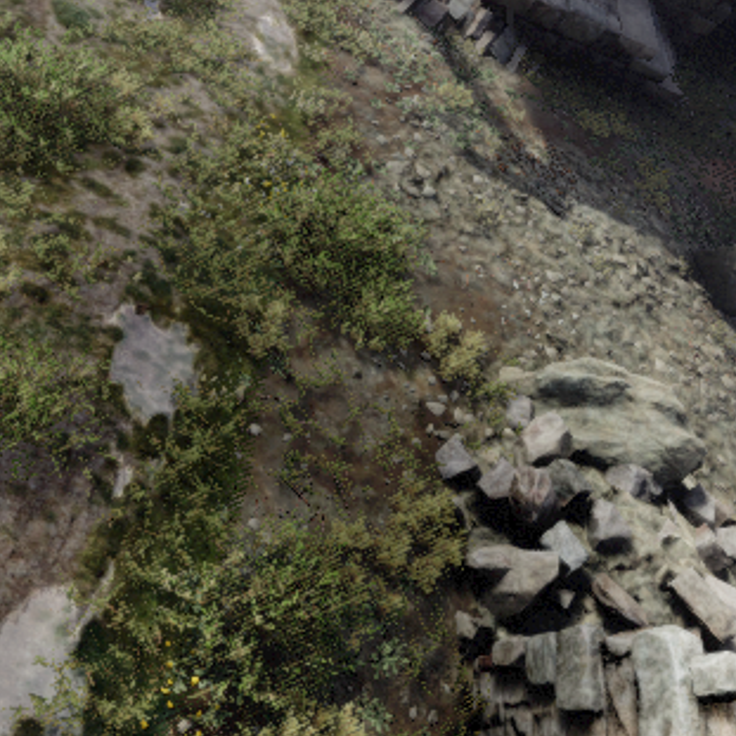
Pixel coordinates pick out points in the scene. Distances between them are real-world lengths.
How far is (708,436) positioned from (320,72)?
714 centimetres

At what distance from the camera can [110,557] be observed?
5.98 metres

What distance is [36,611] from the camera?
5554 millimetres

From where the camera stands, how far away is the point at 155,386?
268 inches

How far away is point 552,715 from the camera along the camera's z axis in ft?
19.0

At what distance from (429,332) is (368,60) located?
16.2 ft

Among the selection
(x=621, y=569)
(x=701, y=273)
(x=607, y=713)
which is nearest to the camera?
(x=607, y=713)

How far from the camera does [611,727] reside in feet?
17.1

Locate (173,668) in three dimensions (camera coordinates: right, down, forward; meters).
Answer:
(-1.44, 2.15, 5.87)

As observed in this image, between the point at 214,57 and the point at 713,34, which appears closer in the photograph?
the point at 214,57

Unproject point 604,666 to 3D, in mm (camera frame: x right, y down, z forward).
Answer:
(1560, 1929, 5434)

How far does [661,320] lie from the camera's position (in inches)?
427

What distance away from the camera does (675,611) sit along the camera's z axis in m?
7.55

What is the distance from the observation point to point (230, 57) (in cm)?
937

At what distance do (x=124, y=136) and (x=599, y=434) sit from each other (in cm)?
621

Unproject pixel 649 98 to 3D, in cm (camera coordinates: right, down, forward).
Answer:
(547, -531, 1436)

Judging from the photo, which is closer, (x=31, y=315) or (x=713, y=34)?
(x=31, y=315)

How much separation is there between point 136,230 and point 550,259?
5674 mm

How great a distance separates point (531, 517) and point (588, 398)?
188 cm

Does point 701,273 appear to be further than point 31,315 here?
Yes

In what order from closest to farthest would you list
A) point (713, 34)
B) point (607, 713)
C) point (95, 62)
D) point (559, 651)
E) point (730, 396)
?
point (607, 713), point (559, 651), point (95, 62), point (730, 396), point (713, 34)

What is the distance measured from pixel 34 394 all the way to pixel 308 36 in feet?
23.0

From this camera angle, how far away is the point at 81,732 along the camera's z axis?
17.7 ft
